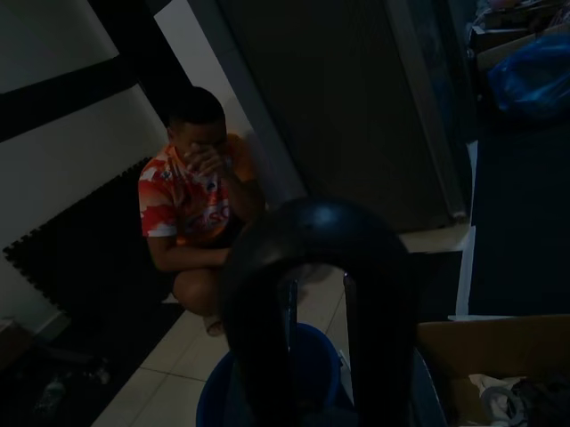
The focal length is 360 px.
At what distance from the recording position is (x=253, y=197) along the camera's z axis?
3.934ft

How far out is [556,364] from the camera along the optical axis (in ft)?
2.211

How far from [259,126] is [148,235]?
1.711ft

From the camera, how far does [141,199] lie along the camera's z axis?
3.646ft

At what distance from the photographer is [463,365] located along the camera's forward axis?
0.756 meters

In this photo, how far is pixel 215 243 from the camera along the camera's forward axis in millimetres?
1325

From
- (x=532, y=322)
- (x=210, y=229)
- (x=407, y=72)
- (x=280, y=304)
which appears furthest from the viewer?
(x=210, y=229)

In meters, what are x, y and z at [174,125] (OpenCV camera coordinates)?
(-0.330, -0.251, 1.043)

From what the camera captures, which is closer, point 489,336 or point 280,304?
point 280,304

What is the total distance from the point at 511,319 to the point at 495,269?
1.215ft

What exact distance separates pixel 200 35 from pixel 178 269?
0.748 metres

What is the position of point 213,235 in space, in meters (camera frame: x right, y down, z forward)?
(-0.271, 0.085, 1.312)

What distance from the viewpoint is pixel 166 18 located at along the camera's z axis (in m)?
1.159

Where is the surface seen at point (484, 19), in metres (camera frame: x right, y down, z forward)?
(0.945, -0.927, 1.714)

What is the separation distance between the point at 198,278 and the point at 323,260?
3.603 feet

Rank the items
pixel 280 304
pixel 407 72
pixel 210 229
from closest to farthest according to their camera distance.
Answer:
pixel 280 304
pixel 407 72
pixel 210 229

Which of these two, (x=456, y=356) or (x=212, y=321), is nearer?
(x=456, y=356)

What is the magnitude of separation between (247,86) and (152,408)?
3.690ft

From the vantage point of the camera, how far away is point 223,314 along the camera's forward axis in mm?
63

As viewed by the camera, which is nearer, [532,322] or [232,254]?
[232,254]

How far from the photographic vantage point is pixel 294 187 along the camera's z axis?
4.485 feet

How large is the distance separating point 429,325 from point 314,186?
2.542ft

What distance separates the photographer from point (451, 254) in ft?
3.696
